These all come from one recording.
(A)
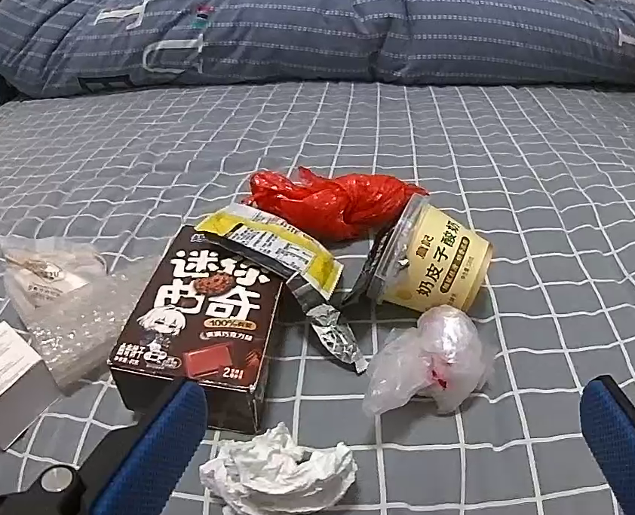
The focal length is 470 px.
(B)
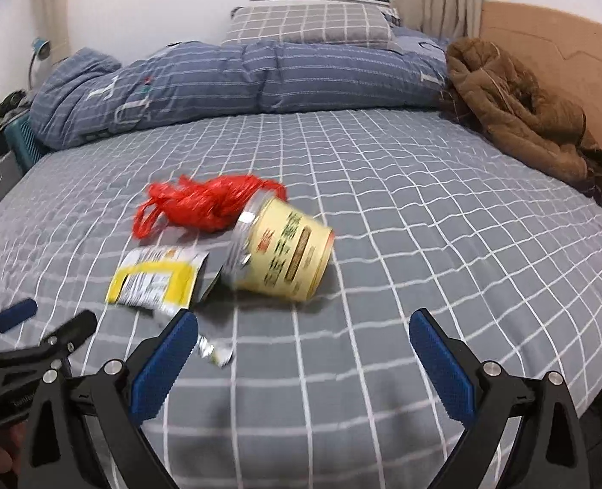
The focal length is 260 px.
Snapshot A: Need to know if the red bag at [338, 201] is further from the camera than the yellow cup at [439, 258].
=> yes
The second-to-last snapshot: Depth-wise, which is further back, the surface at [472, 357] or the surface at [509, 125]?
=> the surface at [509, 125]
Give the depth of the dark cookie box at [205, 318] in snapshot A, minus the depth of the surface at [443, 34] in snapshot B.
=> -21.4 inches
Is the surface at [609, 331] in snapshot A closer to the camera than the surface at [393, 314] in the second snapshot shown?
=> no
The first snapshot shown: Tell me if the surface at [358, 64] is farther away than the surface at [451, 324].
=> yes
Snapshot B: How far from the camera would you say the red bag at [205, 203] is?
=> approx. 10.0 inches
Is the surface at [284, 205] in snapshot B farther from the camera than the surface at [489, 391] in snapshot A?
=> no
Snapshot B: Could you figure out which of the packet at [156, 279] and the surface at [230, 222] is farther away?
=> the surface at [230, 222]
